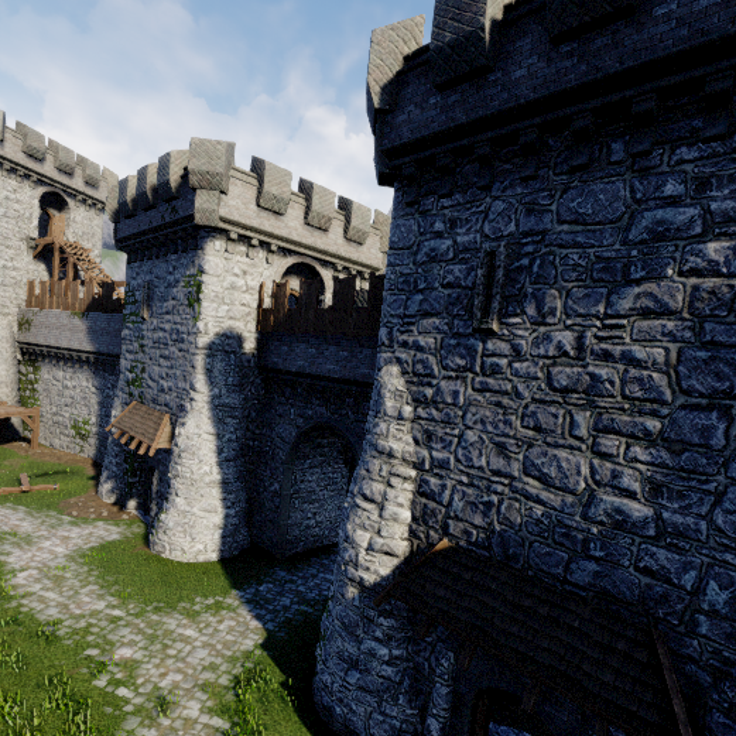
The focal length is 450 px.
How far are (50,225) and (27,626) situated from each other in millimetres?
36001

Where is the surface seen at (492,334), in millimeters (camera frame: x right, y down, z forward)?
(2651, -695, 9663)

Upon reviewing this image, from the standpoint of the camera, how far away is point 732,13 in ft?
22.4

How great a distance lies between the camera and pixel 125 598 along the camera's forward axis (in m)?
15.5

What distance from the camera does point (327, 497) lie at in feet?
70.7

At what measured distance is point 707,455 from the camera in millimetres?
6915

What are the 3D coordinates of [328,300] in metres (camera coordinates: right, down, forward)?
(-2.02, -3.41, 23.52)

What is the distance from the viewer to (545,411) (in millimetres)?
8727

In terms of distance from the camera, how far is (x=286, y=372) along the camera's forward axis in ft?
63.9

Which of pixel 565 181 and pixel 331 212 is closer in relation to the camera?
pixel 565 181

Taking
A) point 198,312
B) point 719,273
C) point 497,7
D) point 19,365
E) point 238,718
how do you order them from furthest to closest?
point 19,365 > point 198,312 > point 238,718 > point 497,7 > point 719,273

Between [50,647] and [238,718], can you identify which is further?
[50,647]

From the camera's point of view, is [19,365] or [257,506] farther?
[19,365]

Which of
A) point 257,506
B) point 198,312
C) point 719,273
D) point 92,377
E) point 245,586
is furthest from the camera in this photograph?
point 92,377

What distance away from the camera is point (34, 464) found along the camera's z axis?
2944cm

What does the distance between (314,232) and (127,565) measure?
16668 mm

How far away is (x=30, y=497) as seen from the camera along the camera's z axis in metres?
24.0

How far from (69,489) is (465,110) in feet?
89.7

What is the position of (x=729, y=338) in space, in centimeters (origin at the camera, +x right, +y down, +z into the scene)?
(551, -43, 686)

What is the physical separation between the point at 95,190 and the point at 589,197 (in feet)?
146

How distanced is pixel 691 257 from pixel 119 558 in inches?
840

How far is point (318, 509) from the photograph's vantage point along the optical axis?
69.6ft

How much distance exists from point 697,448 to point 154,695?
13.6 metres
